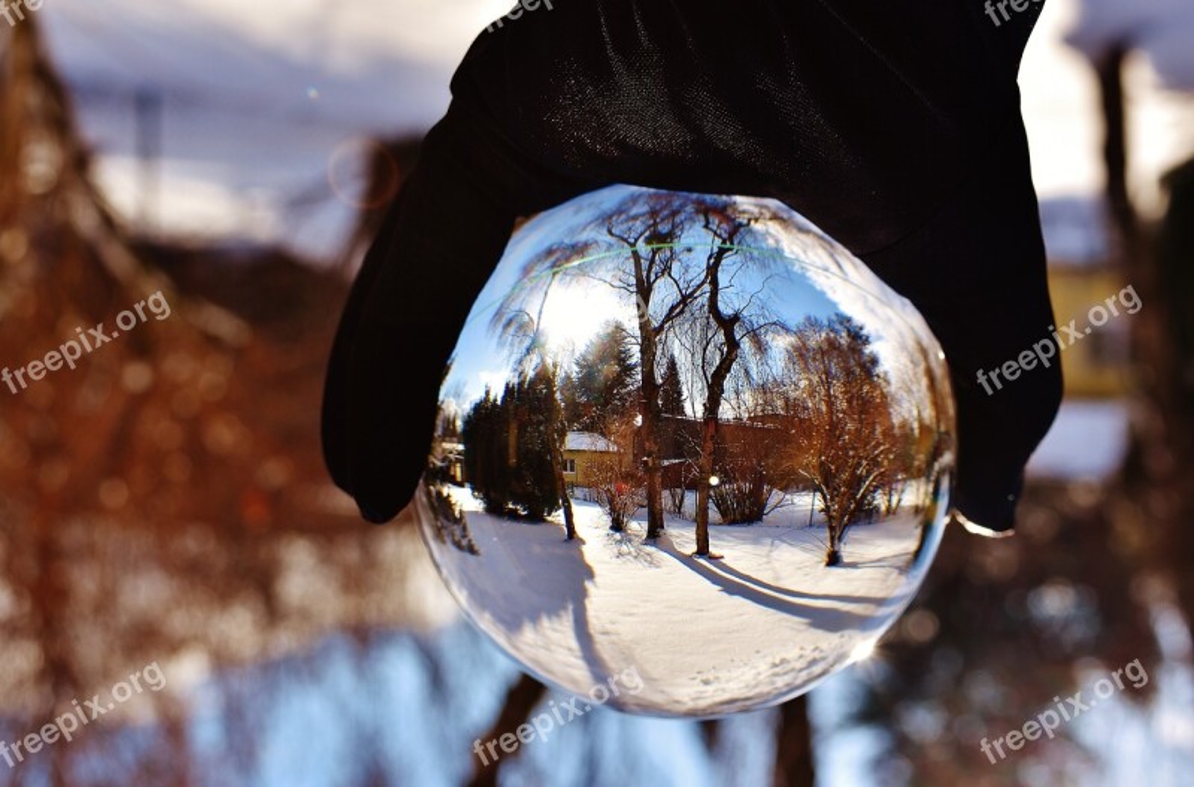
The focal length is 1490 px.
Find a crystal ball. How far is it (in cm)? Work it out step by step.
Position in the image: (688, 454)
Endpoints: (505, 647), (863, 266)
Apparent size = sqrt((863 - 505)^2 + (647 - 266)^2) = 523 px
True size: about 7.9 cm
Depth = focal length * true size / apparent size = 1490 * 7.9 / 523 = 22.5 cm
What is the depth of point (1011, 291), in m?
0.265
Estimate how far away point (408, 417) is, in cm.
25.7
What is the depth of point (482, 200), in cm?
25.7
